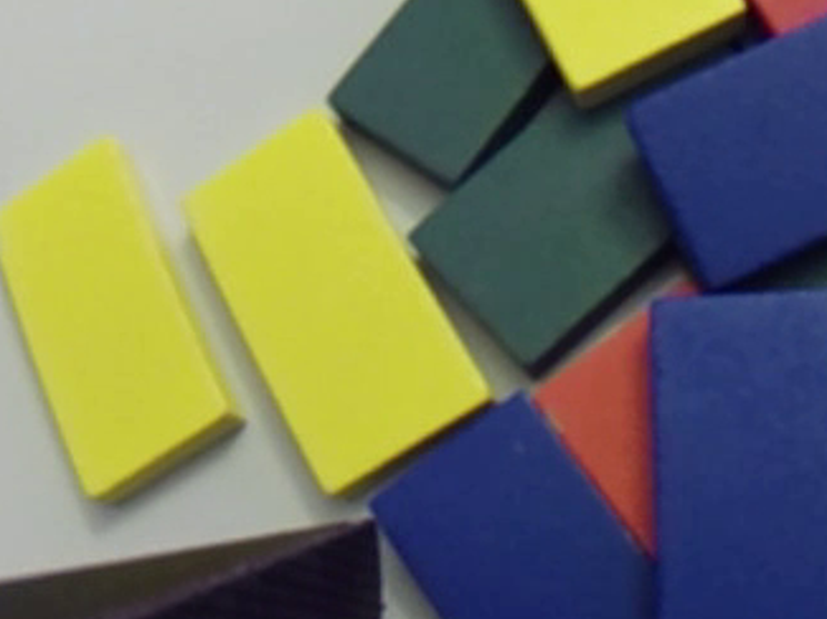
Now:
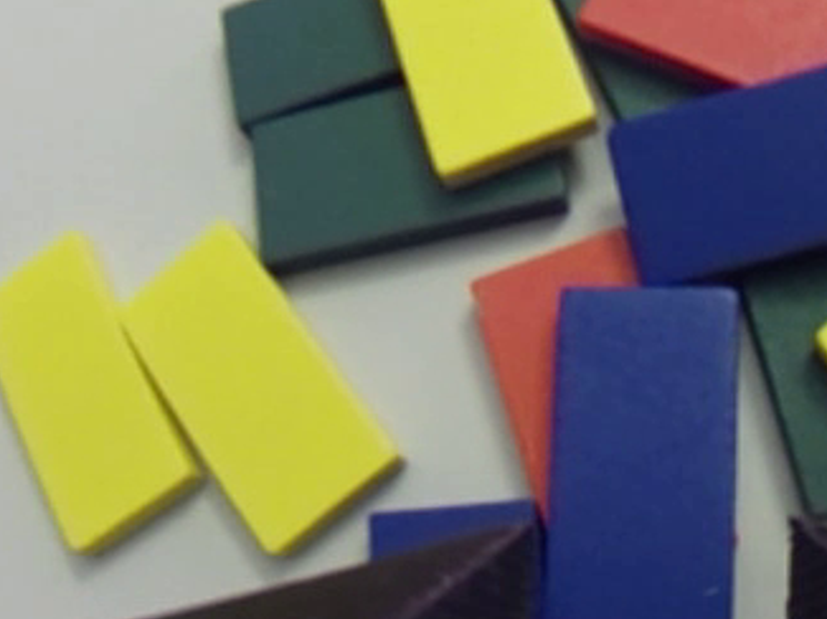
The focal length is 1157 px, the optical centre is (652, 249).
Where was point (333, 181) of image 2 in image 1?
[406, 83]
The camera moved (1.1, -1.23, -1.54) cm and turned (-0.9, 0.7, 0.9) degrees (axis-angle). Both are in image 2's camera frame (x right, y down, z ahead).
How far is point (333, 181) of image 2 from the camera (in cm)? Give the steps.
Same point in image 1: (406, 83)
Lens distortion: too large to triangulate
Depth ~ 15.0 cm
